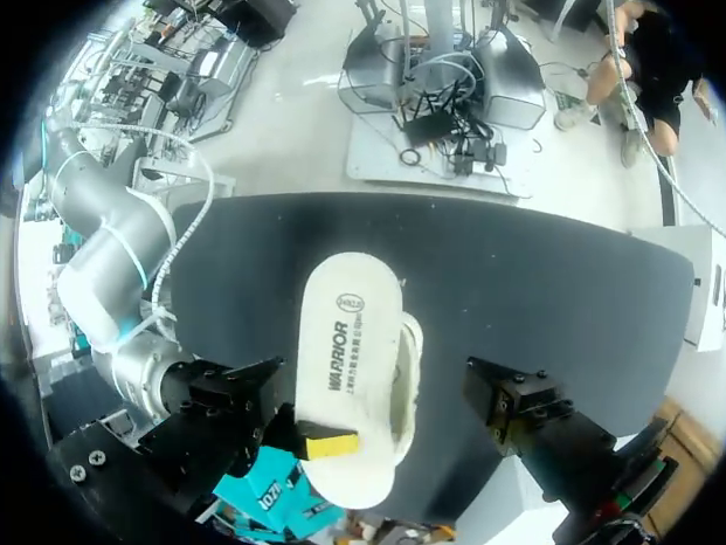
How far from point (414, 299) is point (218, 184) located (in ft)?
4.639

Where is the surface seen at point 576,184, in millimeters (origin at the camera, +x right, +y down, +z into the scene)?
(963, -411, 750)

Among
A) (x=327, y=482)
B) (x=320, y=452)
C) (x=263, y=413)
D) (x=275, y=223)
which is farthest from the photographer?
(x=275, y=223)

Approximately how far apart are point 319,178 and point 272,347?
0.931 meters

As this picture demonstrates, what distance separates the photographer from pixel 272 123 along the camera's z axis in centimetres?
118.6

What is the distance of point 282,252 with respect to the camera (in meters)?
0.364

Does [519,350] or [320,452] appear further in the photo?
[519,350]

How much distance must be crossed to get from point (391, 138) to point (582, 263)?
90.9cm

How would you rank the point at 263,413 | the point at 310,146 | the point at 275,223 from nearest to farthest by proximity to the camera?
the point at 263,413
the point at 275,223
the point at 310,146

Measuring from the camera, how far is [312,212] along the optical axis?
1.126 ft

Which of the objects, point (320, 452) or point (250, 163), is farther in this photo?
point (250, 163)

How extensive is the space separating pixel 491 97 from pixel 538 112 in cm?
19.3

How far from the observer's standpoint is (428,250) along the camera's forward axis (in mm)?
299

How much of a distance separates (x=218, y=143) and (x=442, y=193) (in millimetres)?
1507

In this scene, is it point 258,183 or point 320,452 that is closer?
point 320,452

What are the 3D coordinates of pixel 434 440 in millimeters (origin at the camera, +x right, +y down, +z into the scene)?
(111, 269, 317)

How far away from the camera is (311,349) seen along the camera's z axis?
0.159m

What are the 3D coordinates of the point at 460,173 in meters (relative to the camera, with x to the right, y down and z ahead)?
(0.372, -0.385, 0.851)

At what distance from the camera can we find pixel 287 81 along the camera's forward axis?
3.756 ft

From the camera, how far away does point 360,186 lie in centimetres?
105.6

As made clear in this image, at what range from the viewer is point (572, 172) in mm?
751

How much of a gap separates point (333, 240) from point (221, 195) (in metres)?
1.319

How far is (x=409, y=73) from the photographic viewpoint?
0.641m
